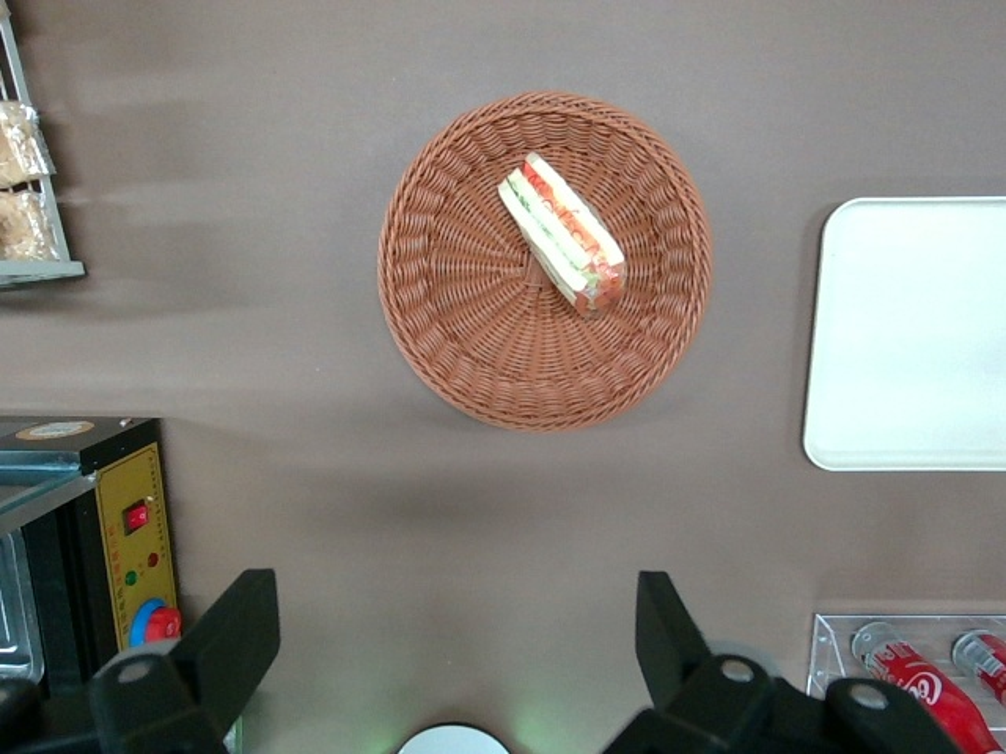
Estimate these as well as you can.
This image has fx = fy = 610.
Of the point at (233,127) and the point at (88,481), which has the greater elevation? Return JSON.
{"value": "point at (88,481)"}
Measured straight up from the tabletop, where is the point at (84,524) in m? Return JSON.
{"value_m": 0.127}
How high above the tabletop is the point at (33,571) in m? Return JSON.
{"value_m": 0.145}
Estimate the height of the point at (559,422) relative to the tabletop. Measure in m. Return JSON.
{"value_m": 0.052}
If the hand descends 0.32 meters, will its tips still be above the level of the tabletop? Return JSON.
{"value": true}
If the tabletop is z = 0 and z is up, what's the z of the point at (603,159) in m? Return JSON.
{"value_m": 0.019}
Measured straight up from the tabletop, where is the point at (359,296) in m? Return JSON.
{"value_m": 0.000}
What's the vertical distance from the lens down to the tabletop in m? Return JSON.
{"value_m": 0.601}
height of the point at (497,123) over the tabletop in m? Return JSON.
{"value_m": 0.048}
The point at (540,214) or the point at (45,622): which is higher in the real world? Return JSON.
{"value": "point at (45,622)"}
